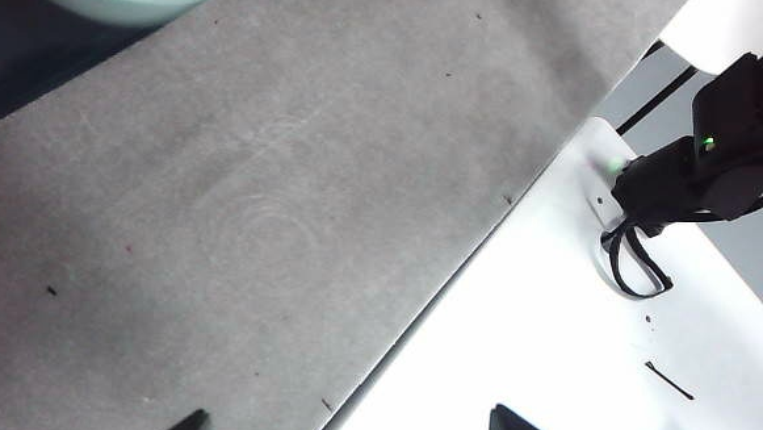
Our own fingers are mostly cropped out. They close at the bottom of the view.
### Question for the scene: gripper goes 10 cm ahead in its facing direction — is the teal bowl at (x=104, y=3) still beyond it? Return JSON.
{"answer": true}

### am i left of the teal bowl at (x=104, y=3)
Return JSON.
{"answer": false}

